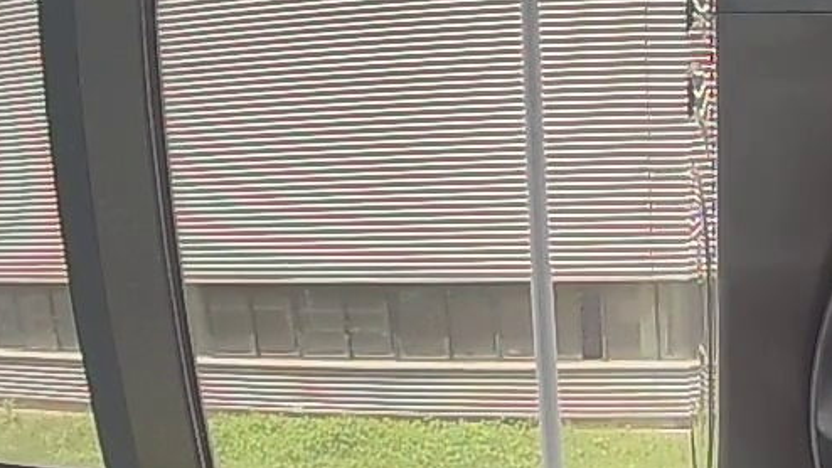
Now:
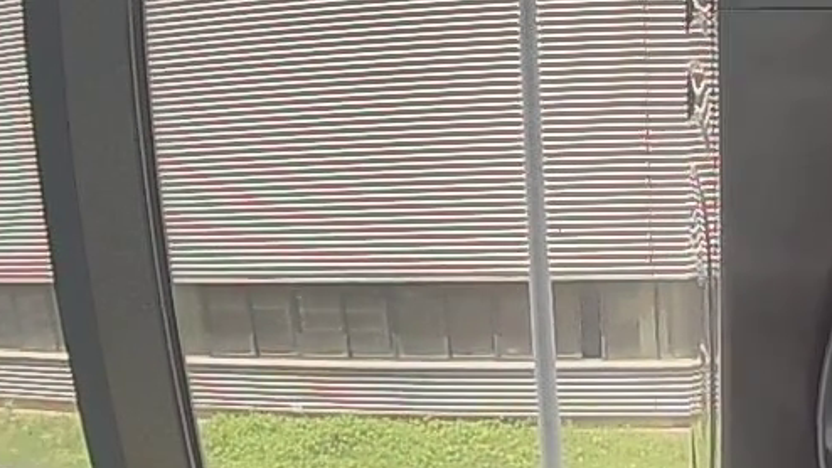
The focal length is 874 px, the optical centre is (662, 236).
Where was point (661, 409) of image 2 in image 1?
[660, 408]
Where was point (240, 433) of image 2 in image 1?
[241, 432]
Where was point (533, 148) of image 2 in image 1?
[534, 149]
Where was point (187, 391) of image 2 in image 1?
[197, 386]
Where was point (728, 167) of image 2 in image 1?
[724, 168]
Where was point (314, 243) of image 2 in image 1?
[320, 237]
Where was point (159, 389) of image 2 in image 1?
[169, 384]
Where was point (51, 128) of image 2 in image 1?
[62, 125]
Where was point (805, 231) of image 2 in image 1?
[798, 225]
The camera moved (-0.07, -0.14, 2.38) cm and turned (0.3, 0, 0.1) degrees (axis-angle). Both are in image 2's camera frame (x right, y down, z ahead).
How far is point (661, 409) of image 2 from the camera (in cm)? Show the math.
In image 1: (660, 408)
Lens distortion: small
Corrected for the turn = (660, 408) rotated by (-0.3, 0, -0.1) degrees = (660, 413)
Disparity in y = 413 - 409 = 4 px, too small to triangulate
Estimated depth: about 117.2 cm
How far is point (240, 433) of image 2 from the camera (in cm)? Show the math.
In image 1: (241, 432)
Lens distortion: too large to triangulate
Estimated depth: about 121.0 cm
